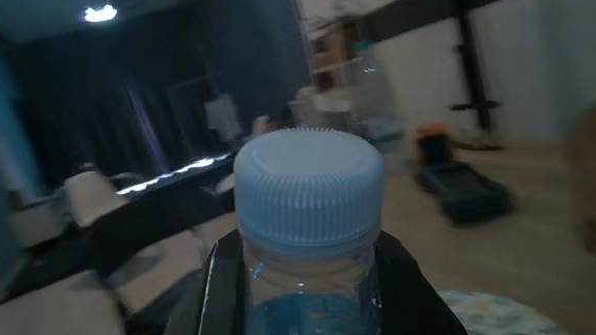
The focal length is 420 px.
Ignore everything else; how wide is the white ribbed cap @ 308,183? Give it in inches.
Around 1.0 inches

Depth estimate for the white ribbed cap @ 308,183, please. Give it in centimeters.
Around 6.7 centimeters

